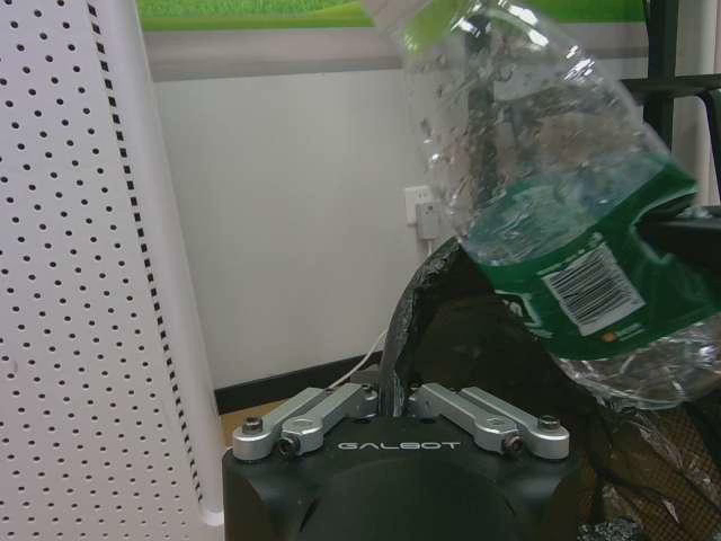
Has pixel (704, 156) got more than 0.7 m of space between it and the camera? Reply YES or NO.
YES

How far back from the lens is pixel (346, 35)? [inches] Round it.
Roughly 35 in.

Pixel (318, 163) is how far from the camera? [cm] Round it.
The depth is 93 cm.

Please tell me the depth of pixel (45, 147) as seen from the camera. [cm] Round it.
Looks like 35 cm.

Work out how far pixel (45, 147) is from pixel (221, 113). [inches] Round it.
Looks like 22 in.

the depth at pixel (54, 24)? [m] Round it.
The camera is 0.34 m from pixel (54, 24).

